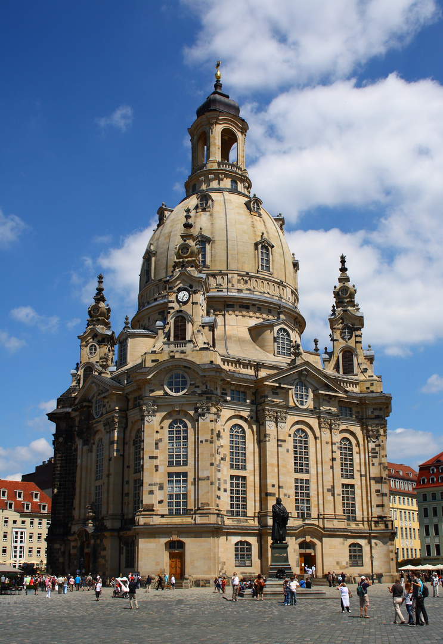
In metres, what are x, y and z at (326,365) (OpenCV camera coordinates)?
(11.90, 4.97, 77.44)

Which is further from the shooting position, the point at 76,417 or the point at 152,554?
the point at 76,417

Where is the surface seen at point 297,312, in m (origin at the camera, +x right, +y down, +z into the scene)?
(8.90, -1.08, 79.62)

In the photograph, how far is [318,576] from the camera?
2450 inches

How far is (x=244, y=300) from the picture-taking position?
2913 inches

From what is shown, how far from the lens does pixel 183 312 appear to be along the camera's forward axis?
64812 mm

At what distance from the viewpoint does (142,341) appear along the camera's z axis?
73.1 metres

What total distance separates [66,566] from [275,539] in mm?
33444

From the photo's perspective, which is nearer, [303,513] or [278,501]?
[278,501]

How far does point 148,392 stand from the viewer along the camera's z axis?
61.0 meters

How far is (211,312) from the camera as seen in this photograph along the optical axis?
71.7m

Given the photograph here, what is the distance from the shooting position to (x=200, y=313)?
216 ft

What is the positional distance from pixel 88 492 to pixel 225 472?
16.7 meters

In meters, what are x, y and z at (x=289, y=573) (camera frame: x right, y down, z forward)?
(4.60, 17.06, 46.25)

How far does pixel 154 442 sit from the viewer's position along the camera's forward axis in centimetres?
5966

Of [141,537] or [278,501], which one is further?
[141,537]

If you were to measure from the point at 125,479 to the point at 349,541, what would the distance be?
73.2 feet

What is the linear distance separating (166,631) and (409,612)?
11.0m

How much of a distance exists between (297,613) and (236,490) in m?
26.6

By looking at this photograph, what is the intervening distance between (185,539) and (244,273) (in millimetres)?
30911

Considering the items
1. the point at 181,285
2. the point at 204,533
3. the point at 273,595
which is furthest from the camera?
the point at 181,285

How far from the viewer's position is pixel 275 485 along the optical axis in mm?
62156

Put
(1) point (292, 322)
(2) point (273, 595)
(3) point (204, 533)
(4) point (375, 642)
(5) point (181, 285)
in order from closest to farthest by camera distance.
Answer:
(4) point (375, 642), (2) point (273, 595), (3) point (204, 533), (5) point (181, 285), (1) point (292, 322)
